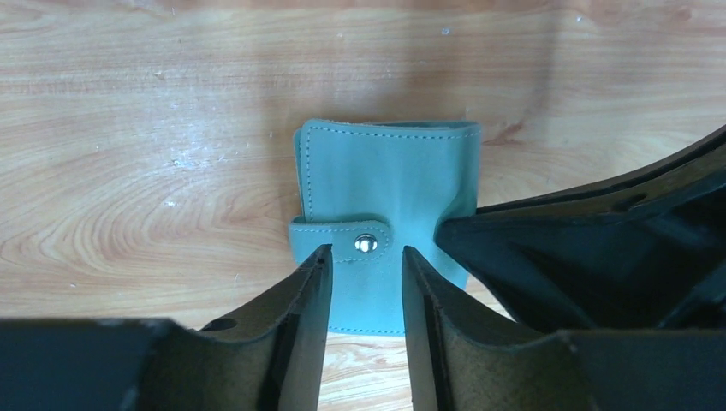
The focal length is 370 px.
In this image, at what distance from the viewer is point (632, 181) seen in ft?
0.379

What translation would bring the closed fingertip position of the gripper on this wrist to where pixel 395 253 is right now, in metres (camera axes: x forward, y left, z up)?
(0.016, -0.013, -0.002)

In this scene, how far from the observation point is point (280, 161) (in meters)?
0.164

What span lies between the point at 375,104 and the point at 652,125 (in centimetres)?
16.3

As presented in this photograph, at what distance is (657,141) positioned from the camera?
0.696ft

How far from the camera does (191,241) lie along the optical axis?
0.544ft

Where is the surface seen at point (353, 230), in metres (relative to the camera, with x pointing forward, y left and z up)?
(0.157, 0.007, -0.009)

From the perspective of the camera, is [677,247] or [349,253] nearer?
[677,247]

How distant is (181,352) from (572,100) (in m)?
0.208

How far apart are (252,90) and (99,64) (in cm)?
5.5

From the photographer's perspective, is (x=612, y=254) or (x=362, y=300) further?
(x=362, y=300)

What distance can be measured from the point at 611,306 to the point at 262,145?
143 mm

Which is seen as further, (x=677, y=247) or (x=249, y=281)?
(x=249, y=281)

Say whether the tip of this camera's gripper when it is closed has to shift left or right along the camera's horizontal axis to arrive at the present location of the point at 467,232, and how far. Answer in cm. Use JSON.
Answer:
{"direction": "right", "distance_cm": 4.1}

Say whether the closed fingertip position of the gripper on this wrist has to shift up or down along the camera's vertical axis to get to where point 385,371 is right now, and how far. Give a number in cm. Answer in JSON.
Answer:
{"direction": "down", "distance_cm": 7.9}

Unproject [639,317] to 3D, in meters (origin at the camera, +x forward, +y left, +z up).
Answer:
(0.109, -0.080, -0.032)

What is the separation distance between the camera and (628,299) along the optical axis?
111mm

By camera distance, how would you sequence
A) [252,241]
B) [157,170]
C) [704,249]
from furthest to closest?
[252,241] > [157,170] > [704,249]

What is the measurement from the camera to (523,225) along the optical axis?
12.9 centimetres

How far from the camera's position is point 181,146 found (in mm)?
152

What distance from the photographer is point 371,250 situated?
16.2 cm

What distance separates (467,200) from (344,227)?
0.173ft

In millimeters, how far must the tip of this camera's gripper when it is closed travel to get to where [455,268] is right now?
47

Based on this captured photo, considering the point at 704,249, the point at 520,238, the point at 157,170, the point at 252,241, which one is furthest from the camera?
the point at 252,241

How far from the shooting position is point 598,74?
0.618 feet

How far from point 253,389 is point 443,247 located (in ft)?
0.389

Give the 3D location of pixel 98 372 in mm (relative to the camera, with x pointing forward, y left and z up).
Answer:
(30, 22, -13)
